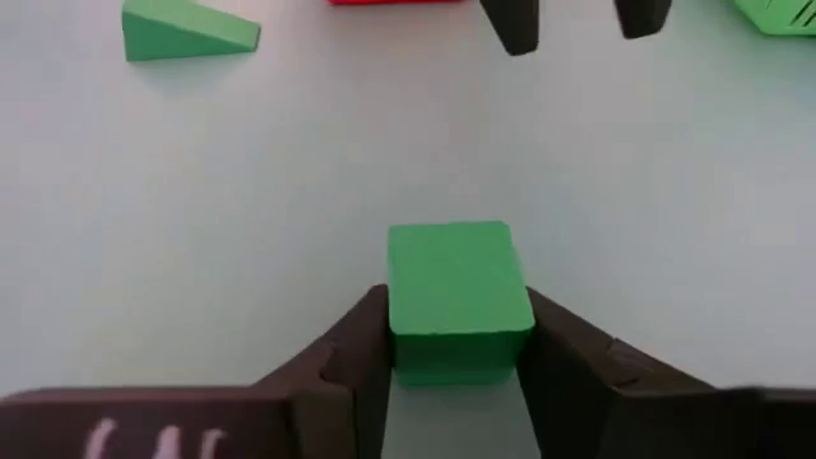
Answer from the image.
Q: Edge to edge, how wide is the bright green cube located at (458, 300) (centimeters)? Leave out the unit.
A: 3.0
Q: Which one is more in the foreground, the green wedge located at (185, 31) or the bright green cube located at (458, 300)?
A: bright green cube
